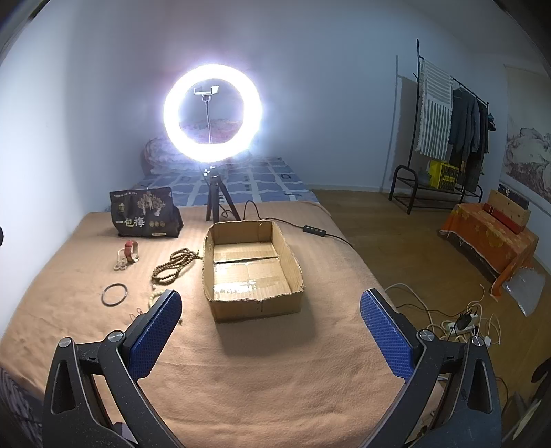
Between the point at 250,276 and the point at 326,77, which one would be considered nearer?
the point at 250,276

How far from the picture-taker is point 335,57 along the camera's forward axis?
52.83 inches

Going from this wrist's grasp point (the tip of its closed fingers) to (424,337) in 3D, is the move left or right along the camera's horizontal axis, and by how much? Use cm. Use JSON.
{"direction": "right", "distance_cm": 6.2}

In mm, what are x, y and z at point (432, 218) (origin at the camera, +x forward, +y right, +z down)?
(1550, 1504, -98)

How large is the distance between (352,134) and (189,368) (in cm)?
205.0

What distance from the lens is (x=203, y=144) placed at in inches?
20.12

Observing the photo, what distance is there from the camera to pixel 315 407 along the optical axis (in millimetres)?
213

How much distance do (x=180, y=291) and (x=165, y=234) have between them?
0.773 feet

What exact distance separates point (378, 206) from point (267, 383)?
1811mm

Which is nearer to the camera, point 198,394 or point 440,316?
point 198,394

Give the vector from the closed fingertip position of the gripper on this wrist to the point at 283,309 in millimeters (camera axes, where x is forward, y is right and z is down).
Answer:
(223, 22, 104)

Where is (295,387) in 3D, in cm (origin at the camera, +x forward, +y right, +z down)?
(24.4, 3.5, 23.0)

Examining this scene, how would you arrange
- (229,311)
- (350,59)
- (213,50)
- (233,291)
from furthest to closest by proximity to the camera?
(350,59) > (213,50) > (233,291) > (229,311)

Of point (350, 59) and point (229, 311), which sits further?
point (350, 59)

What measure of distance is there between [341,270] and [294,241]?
15.8 centimetres

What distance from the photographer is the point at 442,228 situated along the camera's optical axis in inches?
49.37

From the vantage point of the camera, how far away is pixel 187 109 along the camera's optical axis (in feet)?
1.523

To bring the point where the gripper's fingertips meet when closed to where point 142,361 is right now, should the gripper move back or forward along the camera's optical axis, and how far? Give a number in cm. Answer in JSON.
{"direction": "back", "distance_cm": 6.8}

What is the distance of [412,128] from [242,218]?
2194mm

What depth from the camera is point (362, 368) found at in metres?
0.262

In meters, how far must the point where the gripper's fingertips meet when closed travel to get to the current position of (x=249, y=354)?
0.232

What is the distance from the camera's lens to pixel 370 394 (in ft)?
0.724

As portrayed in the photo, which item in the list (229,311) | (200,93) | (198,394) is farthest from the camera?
(200,93)

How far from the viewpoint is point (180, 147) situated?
1.675 ft

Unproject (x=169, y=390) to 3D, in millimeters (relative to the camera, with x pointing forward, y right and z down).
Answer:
(219, -151, 238)

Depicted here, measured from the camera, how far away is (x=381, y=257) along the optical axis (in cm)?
107.7

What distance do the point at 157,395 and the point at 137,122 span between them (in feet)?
4.574
